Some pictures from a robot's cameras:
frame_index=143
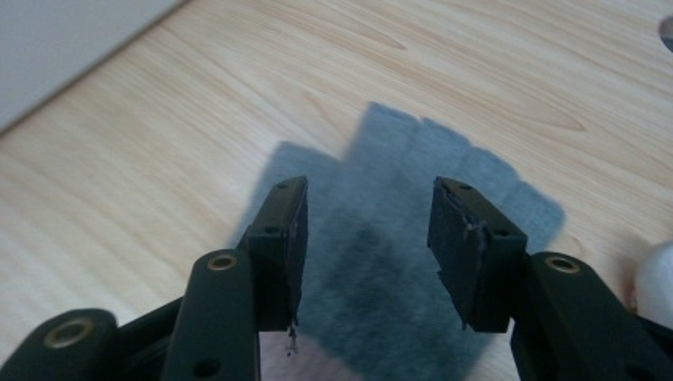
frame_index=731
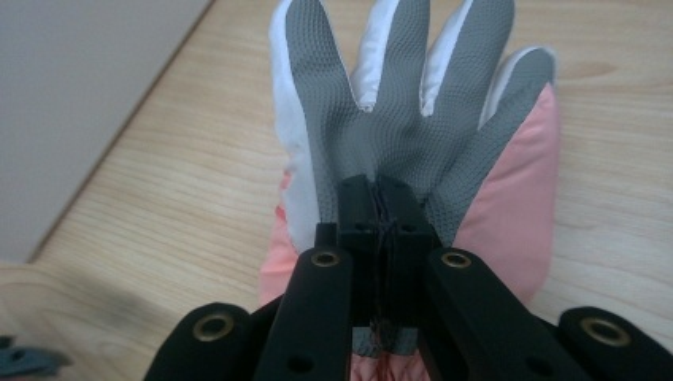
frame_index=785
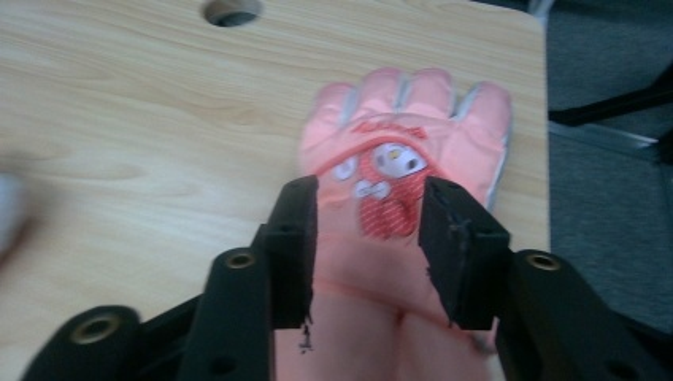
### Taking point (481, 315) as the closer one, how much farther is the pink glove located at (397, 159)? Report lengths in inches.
Something like 2.7 inches.

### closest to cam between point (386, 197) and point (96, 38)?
Point (386, 197) is in front.

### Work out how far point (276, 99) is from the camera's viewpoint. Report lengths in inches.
Roughly 9.0 inches from the viewpoint.

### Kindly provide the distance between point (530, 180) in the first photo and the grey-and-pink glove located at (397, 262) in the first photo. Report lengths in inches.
approx 3.0 inches

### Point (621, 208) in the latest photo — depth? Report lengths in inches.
35.4 inches, roughly.

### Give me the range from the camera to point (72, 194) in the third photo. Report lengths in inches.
It's 7.3 inches away.

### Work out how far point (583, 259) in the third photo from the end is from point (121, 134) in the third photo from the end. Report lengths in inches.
Roughly 8.0 inches in a straight line.

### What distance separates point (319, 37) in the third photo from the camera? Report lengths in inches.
I'd say 10.5 inches.

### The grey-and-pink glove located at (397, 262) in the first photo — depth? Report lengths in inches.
Roughly 5.0 inches from the viewpoint.

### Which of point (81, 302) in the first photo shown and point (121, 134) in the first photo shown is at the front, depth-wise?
It's point (81, 302) in the first photo shown.

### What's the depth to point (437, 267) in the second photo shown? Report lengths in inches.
2.8 inches or so.

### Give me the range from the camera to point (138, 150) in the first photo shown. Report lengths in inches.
I'd say 6.0 inches.

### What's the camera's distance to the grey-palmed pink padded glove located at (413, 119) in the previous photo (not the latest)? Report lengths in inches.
That's 5.1 inches.

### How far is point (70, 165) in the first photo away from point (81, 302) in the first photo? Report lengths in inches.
About 2.4 inches.

